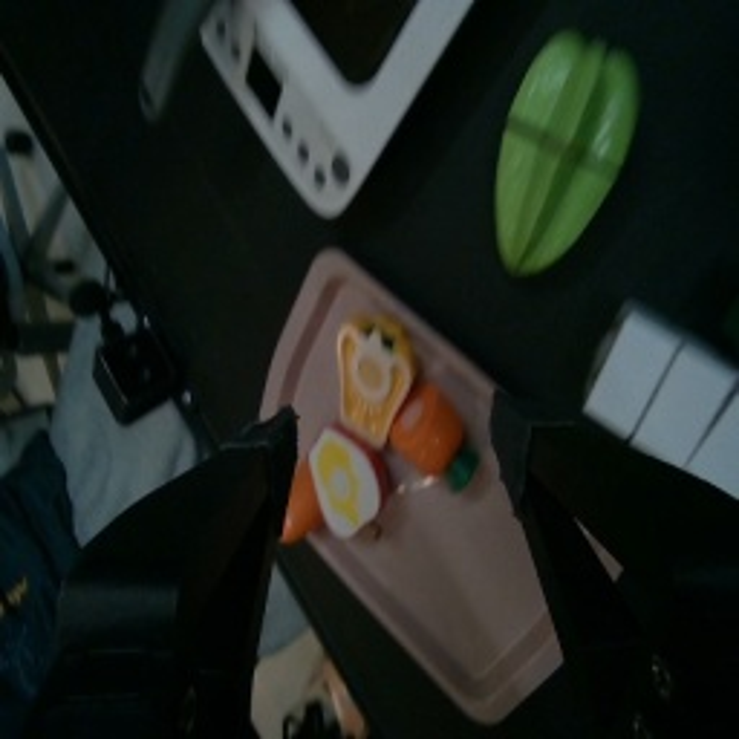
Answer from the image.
Seen from the camera, point (x=495, y=486) lies at a depth of 28.2 cm.
